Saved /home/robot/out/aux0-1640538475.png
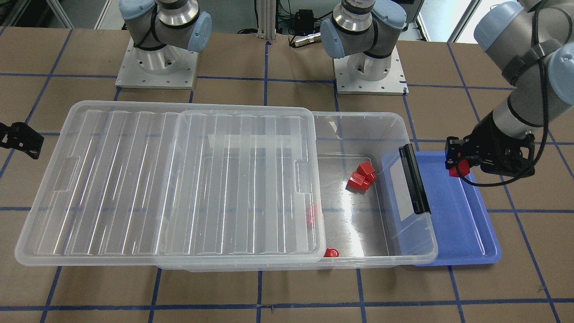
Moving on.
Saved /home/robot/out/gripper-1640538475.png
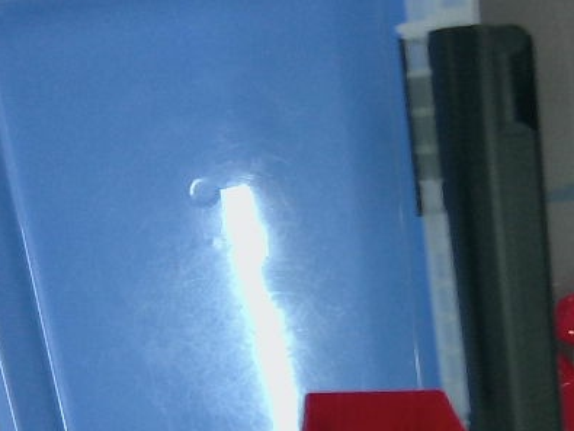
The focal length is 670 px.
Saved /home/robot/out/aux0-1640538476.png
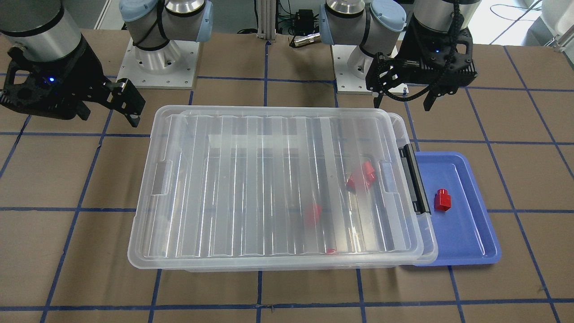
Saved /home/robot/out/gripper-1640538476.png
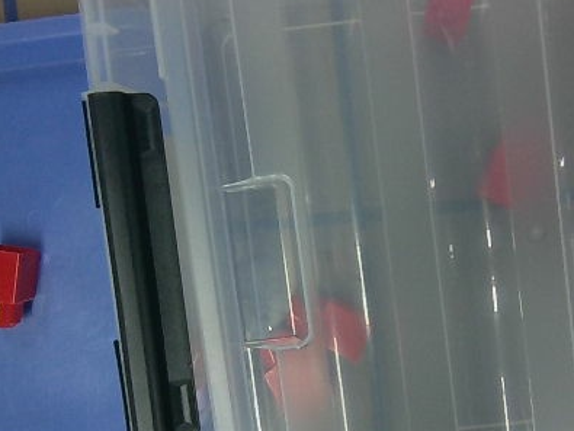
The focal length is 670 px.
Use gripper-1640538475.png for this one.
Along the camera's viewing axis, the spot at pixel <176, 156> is 37 centimeters out.
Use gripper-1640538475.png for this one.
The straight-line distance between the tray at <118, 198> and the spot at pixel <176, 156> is 4 centimeters.
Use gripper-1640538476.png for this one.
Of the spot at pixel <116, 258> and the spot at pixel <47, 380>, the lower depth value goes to the spot at pixel <116, 258>.
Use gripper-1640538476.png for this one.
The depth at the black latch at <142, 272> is 33 centimeters.
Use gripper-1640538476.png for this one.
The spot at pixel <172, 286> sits 34 centimeters from the camera.
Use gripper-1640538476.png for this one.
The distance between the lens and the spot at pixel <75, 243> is 51 centimeters.
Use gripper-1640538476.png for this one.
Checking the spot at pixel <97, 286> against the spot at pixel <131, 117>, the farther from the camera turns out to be the spot at pixel <97, 286>.
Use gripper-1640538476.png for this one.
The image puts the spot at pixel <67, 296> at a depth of 51 centimeters.
